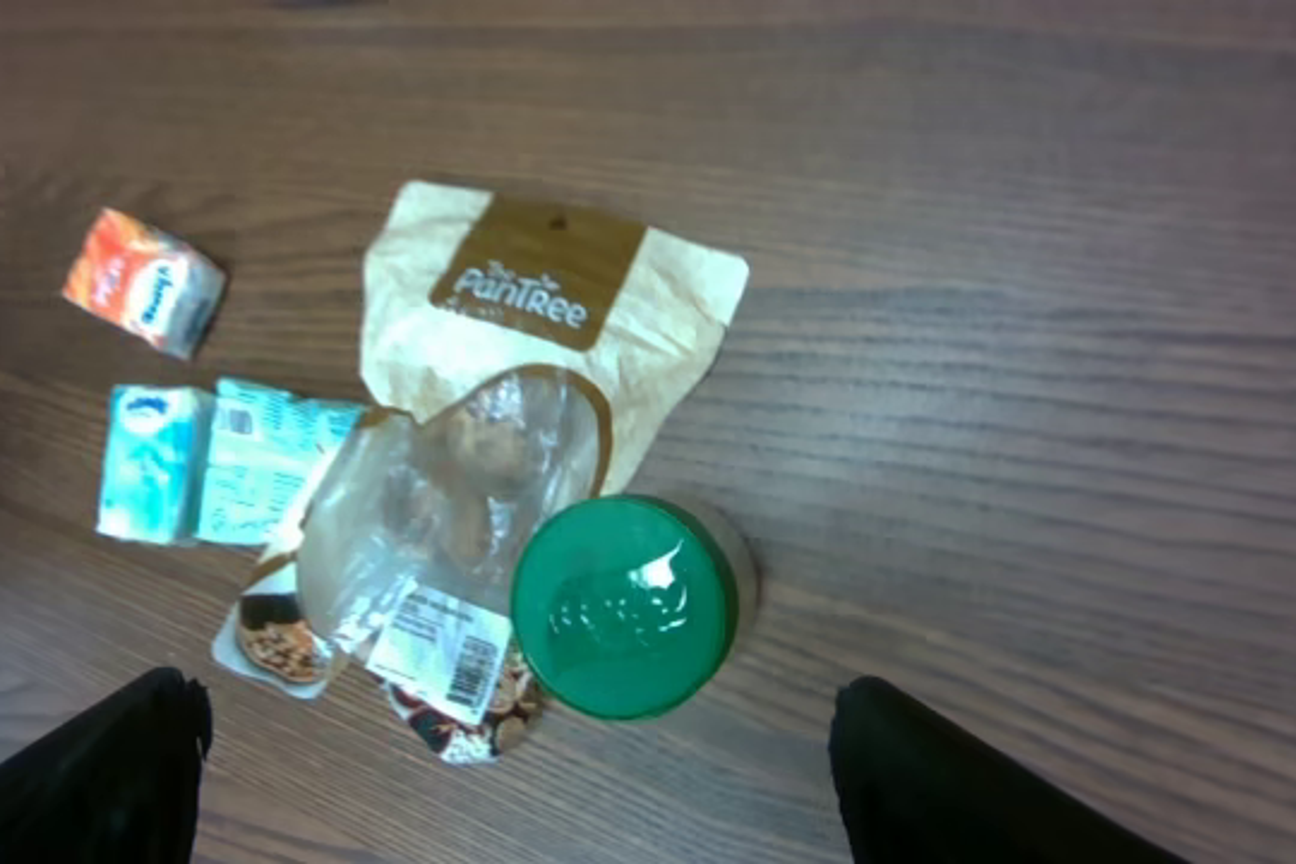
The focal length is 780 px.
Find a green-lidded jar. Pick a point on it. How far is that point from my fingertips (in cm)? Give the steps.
Where the fingertips would meet: at (533, 715), depth ≈ 9.5 cm
Green-lidded jar: at (630, 608), depth ≈ 22.5 cm
Forward = object depth − fingertip depth = 22.5 − 9.5 = 13.0 cm
Right of the fingertips ≈ 2.8 cm
Down from the fingertips ≈ 1.7 cm
Distance = √(forward² + right² + down²) = √(13.0² + 2.8² + 1.7²) = 13.4 cm
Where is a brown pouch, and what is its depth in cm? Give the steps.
Position in the image: (543, 303)
Edge pixels: (360, 658), (589, 209)
Apparent size = √((589 − 360)² + (658 − 209)²) = 504 px
True size ≈ 19.5 cm
Depth = focal length × true size ÷ apparent size = 780 × 19.5 ÷ 504 = 30.2 cm
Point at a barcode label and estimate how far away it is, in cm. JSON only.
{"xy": [435, 646], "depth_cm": 27.7}
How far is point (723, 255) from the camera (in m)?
0.31
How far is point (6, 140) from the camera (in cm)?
47.6
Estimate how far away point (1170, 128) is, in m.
0.26
